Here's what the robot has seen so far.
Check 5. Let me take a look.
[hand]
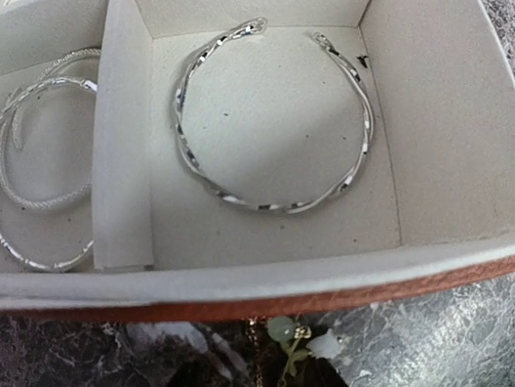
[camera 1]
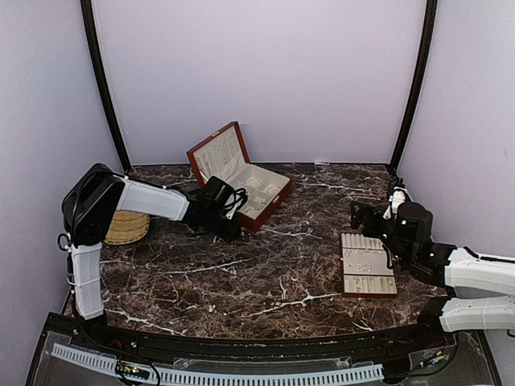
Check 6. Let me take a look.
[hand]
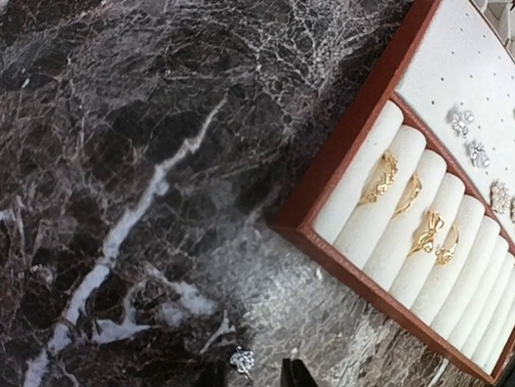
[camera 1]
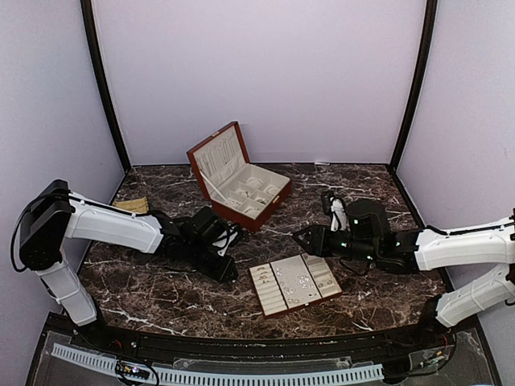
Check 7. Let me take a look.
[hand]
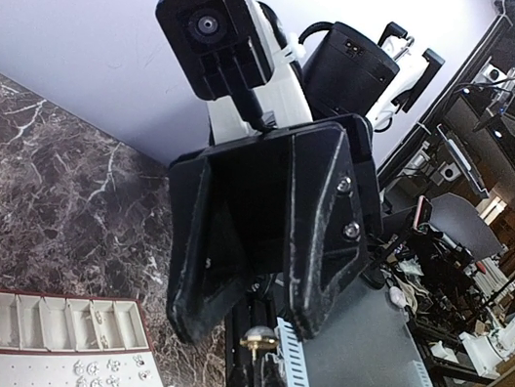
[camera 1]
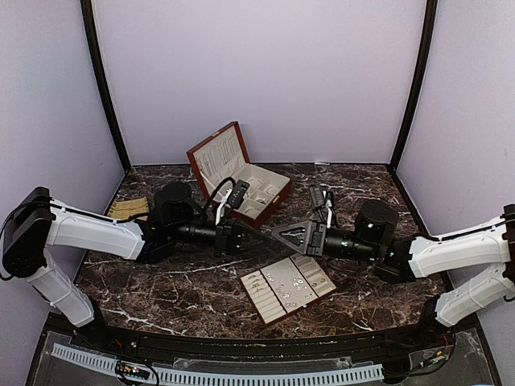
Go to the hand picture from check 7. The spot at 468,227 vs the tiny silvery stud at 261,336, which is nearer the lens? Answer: tiny silvery stud at 261,336
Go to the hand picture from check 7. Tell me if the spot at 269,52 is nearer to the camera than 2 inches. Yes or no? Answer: No.
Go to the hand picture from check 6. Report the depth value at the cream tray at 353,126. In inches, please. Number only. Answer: 4.3
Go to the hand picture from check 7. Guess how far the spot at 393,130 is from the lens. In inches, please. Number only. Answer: 27.4
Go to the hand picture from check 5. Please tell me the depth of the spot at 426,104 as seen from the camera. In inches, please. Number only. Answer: 3.1
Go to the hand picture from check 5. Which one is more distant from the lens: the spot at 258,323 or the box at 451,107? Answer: spot at 258,323
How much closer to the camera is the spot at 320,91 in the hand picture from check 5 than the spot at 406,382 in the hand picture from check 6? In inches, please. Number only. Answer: 1.2
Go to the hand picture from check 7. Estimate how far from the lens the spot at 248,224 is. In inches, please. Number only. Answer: 6.5
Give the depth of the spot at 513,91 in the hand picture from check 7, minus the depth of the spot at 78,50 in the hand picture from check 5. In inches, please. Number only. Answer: 15.2
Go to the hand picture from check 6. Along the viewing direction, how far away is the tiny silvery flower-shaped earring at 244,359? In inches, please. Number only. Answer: 4.4
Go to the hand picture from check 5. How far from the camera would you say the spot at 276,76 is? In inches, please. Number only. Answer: 4.2
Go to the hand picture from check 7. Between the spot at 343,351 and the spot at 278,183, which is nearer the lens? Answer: spot at 278,183
